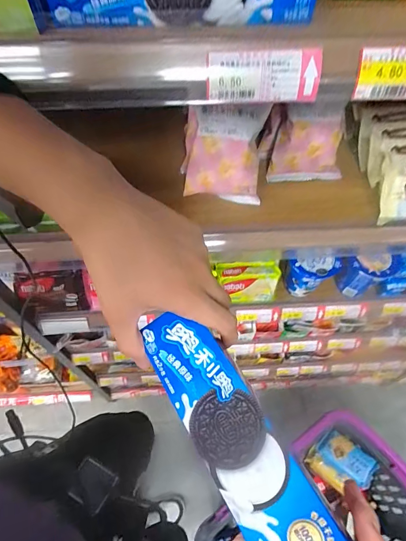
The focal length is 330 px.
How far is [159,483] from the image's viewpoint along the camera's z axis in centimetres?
124.3

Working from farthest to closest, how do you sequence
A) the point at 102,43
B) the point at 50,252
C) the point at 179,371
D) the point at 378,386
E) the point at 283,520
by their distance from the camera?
the point at 378,386 → the point at 50,252 → the point at 102,43 → the point at 179,371 → the point at 283,520

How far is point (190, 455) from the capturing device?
1.28 m

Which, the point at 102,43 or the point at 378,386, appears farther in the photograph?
the point at 378,386

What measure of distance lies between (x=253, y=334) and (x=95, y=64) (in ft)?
2.24

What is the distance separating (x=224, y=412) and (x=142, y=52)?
0.934 ft

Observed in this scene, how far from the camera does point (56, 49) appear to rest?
0.891ft

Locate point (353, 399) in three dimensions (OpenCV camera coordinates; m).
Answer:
(0.654, 0.566, 1.430)

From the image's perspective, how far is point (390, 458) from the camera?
89.7cm

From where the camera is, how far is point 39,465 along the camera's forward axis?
0.39 m

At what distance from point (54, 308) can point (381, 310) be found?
27.45 inches

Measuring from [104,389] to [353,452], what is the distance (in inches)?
35.14

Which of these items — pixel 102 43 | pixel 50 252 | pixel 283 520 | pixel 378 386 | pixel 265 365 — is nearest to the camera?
pixel 283 520

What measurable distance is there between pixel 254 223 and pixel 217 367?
0.970ft

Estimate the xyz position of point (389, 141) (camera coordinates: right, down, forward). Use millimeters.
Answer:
(289, -196, 533)

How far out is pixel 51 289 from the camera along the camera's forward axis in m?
0.65

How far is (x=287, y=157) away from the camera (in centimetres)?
51.7

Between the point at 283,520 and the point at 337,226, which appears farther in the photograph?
the point at 337,226

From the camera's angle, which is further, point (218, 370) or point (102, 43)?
point (102, 43)

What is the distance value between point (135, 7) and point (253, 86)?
107 millimetres

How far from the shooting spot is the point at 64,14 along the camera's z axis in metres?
0.28

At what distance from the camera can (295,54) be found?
0.28 meters

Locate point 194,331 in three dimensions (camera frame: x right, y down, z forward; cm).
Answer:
(-0.7, 4.9, 26.2)
